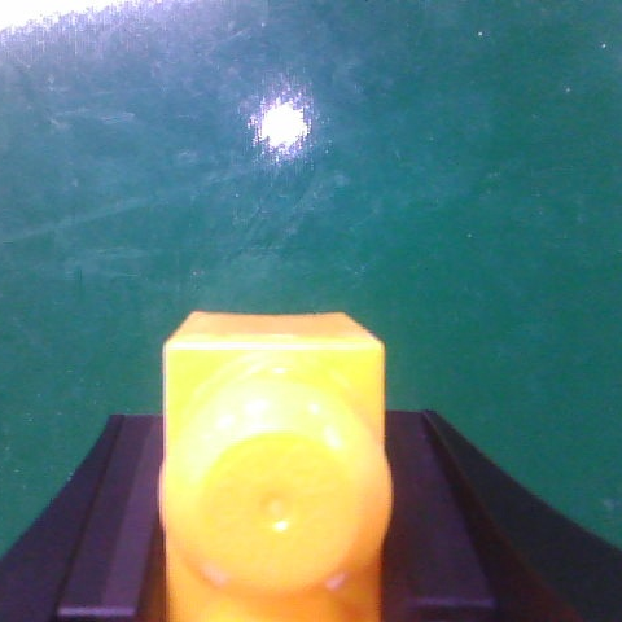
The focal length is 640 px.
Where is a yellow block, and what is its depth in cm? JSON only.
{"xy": [276, 495], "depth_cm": 7.8}
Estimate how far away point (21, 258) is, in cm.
23.3
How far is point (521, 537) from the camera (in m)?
0.08
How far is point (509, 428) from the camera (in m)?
0.23
